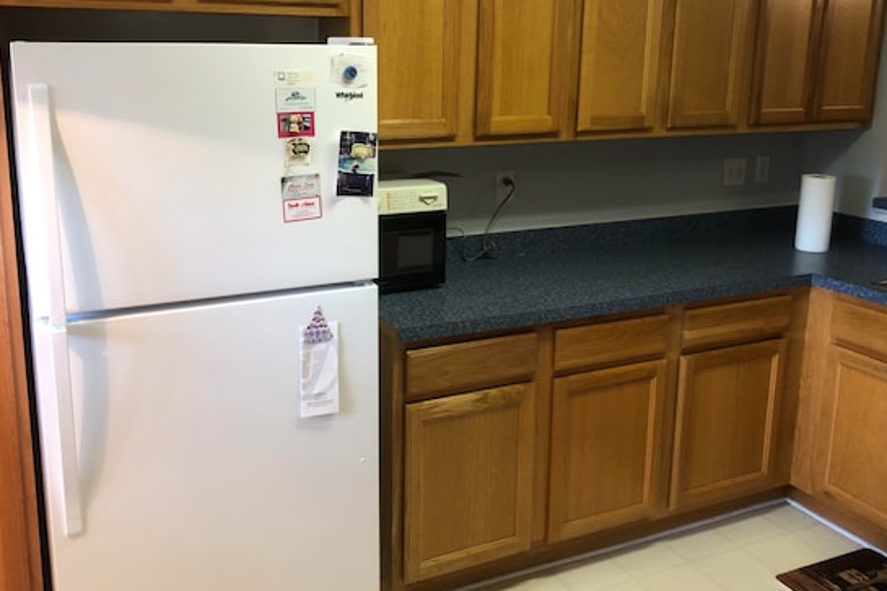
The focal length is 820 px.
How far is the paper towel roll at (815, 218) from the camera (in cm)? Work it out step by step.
Opposite edges: (819, 174), (811, 253)
True size ≈ 28.6 cm
Apparent size = √((819 − 811)² + (253 − 174)²) = 79 px
Distance = focal length × true size ÷ apparent size = 820 × 28.6 ÷ 79 = 296.9 cm
